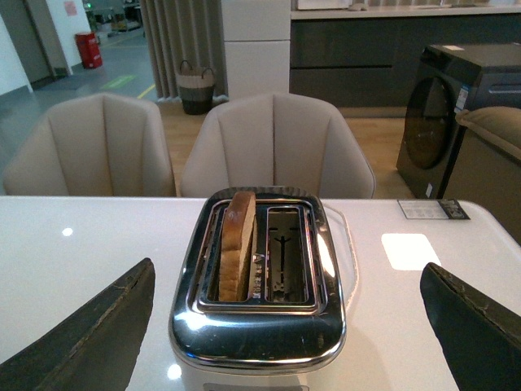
In the gripper frame, the vertical correction needed to align with the toaster is 15.2 cm down.
Moving straight along its axis, the tool tip reaches the level of the toaster after 10.8 cm.
To bring the tool in line with the bread, nudge it left.
In the left-right direction, the toaster is displaced from the claw by 0.8 cm to the left.
The gripper's remaining advance to be level with the bread is 16.1 cm.
